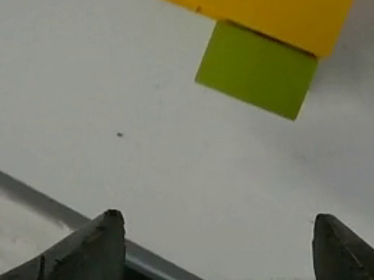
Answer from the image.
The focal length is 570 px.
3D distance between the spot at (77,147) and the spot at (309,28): 14.9cm
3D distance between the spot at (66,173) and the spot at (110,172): 2.5cm
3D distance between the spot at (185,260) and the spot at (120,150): 8.5cm
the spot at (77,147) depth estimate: 26.5cm
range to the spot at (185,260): 30.8cm
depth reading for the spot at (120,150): 25.7cm
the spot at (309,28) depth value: 14.5cm
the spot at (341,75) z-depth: 19.0cm
